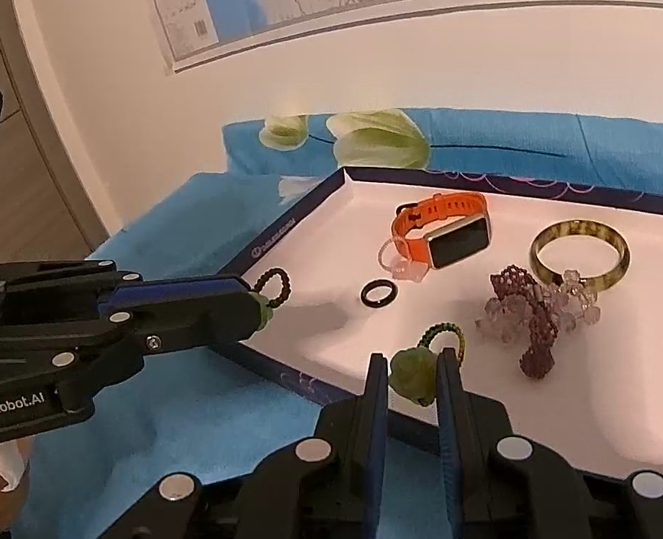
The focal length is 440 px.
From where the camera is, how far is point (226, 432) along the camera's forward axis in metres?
0.23

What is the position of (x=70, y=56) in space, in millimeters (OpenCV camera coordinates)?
(-687, -517, 883)

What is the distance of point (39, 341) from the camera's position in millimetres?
109

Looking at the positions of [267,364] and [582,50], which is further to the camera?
[582,50]

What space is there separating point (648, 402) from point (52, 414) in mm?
224

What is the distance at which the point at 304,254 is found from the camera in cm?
33.2

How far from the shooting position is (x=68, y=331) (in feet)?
0.38

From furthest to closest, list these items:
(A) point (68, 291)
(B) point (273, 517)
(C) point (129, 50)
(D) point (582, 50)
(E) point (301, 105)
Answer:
(C) point (129, 50) → (E) point (301, 105) → (D) point (582, 50) → (A) point (68, 291) → (B) point (273, 517)

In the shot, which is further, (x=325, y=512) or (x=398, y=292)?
(x=398, y=292)

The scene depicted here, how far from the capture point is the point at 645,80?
0.24m

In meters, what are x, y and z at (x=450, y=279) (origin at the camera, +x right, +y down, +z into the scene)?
(0.072, 0.006, 0.260)

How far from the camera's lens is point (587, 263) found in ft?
0.75

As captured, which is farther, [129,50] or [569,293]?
[129,50]

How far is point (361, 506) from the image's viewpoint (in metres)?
0.07

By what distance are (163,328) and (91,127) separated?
1.15 meters

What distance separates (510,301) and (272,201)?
278 millimetres

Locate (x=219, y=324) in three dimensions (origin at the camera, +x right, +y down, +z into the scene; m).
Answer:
(-0.039, 0.019, 0.150)

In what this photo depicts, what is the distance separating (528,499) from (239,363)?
217mm

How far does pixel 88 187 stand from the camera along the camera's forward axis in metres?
1.22

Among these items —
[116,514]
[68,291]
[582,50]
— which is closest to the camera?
[68,291]

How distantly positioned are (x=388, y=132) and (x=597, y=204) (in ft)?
0.74

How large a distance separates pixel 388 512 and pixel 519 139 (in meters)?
0.29

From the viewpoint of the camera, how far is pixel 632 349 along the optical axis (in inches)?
6.90
